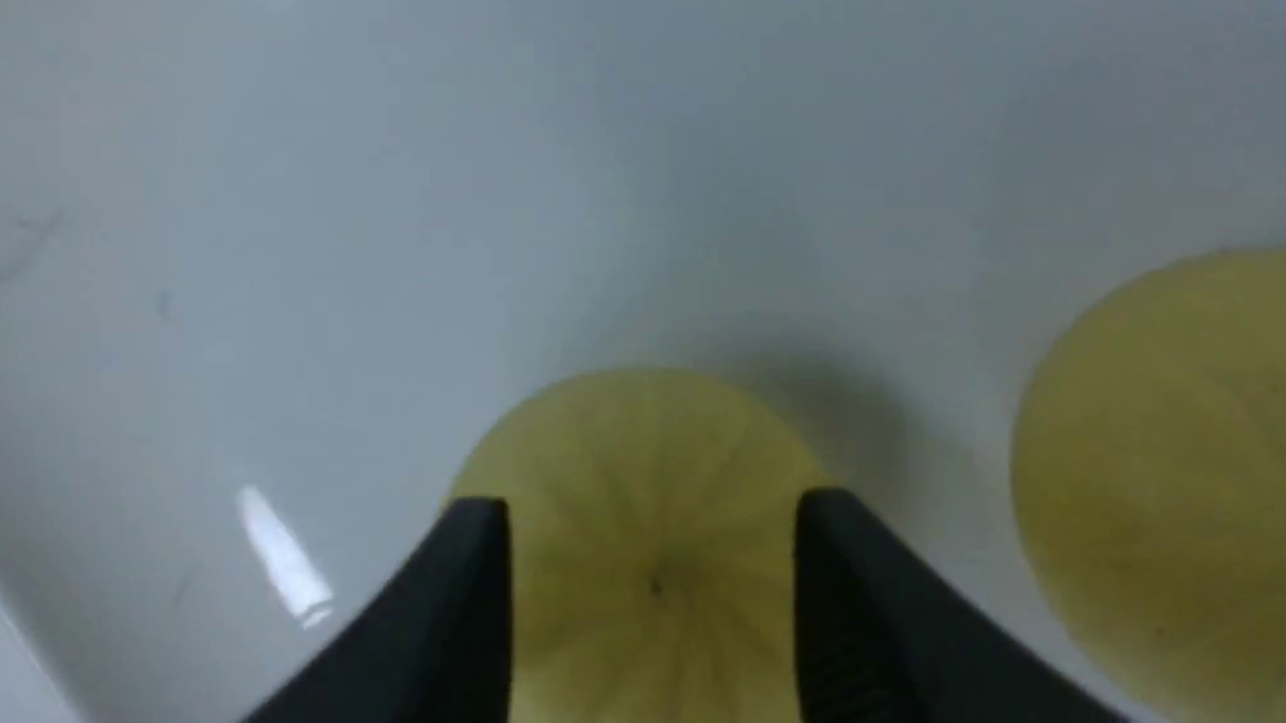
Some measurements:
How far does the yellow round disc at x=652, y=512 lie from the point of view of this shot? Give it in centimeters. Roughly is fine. 13
